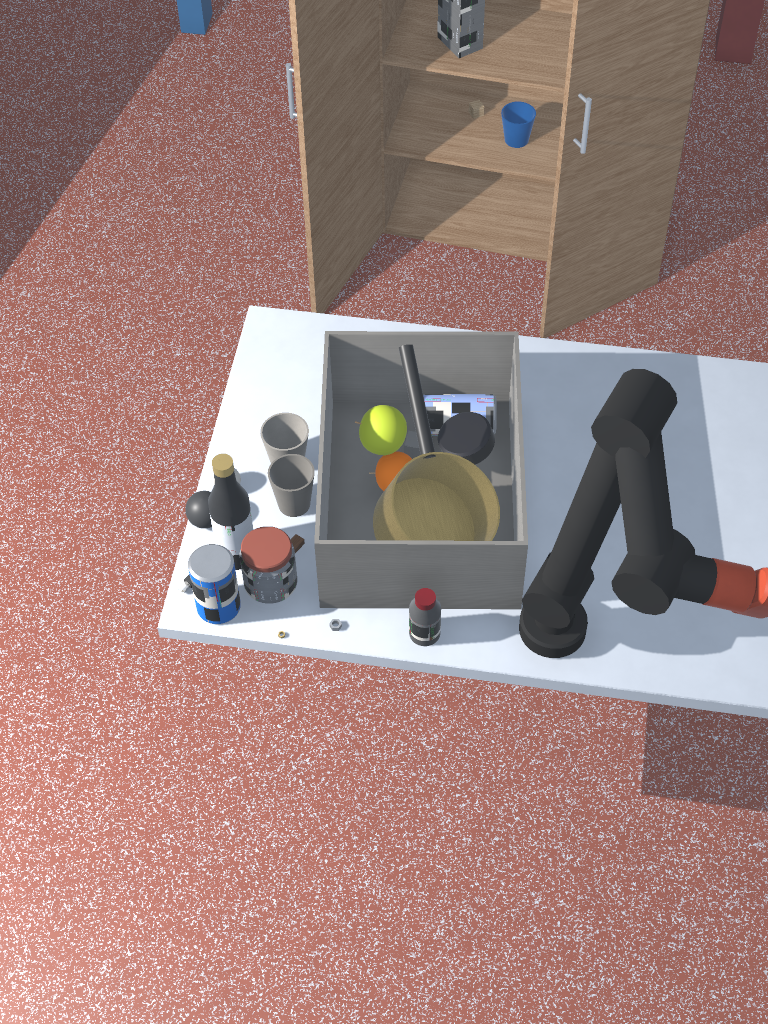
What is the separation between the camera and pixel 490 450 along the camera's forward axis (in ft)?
7.987

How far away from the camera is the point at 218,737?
312.4cm

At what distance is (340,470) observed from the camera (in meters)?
2.498

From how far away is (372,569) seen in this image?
226.6 cm

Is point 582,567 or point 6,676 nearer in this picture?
point 582,567

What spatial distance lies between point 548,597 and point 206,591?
1.604 ft

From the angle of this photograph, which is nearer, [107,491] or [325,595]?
[325,595]

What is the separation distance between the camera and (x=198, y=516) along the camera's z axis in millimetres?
2398

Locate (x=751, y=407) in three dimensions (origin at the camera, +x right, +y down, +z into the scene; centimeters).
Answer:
(59.8, -17.0, 256.7)

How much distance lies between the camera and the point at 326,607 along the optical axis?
2.351 meters

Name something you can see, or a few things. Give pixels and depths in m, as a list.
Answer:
- cup (292, 483): 2.462 m
- can (214, 583): 2.245 m

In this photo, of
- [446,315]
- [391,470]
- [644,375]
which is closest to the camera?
[644,375]

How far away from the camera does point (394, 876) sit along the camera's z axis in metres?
2.950

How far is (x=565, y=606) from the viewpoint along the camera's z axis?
2.187m

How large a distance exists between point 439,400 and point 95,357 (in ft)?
4.763

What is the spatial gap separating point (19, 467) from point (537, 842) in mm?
1426

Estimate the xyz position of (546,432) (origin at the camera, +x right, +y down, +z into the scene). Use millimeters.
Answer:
(262, -128, 2542)

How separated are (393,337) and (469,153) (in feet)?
4.575
